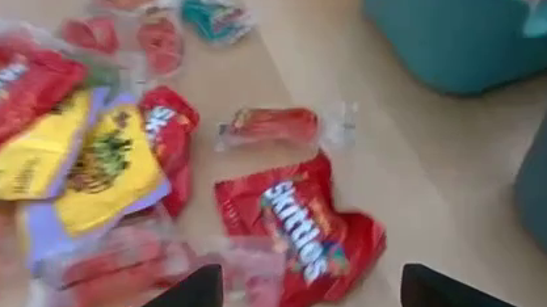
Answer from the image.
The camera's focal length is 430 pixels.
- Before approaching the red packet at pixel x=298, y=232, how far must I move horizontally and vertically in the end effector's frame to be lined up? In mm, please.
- Right 2 mm; down 27 mm.
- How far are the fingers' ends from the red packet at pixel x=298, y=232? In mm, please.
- 91 mm.
